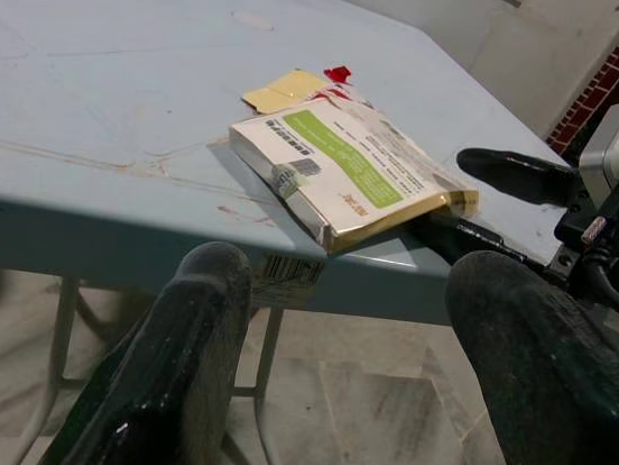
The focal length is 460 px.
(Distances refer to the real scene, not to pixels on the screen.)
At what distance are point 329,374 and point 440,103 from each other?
2.217 feet

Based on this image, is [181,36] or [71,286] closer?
[181,36]

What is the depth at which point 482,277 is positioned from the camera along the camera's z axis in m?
0.09

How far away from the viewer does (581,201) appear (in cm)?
21.6

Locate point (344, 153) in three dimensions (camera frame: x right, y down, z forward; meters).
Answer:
(0.021, -0.046, 0.265)

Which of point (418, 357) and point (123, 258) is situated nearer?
point (123, 258)

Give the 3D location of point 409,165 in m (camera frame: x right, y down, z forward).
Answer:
(0.061, -0.040, 0.271)

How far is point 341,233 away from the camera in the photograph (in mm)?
222

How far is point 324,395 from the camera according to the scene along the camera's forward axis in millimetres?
963

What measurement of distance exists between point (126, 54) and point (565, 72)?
1.04 metres

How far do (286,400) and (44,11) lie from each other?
2.602 ft

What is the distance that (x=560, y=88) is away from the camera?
1052 mm

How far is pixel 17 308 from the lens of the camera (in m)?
0.90

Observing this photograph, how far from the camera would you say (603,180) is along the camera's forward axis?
17.0 cm

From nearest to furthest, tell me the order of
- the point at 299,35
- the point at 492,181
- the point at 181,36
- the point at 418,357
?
the point at 492,181 → the point at 181,36 → the point at 299,35 → the point at 418,357

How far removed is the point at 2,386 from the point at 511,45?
3.946 feet

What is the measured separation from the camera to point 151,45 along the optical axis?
35.0 cm

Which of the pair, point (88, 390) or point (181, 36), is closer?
point (88, 390)

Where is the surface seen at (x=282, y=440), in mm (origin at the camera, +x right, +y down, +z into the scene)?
(-51, 398, 867)

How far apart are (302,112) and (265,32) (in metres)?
0.26

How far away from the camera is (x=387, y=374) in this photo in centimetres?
106.6

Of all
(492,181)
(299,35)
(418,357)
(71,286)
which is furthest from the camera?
(418,357)

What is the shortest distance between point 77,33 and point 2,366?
742mm
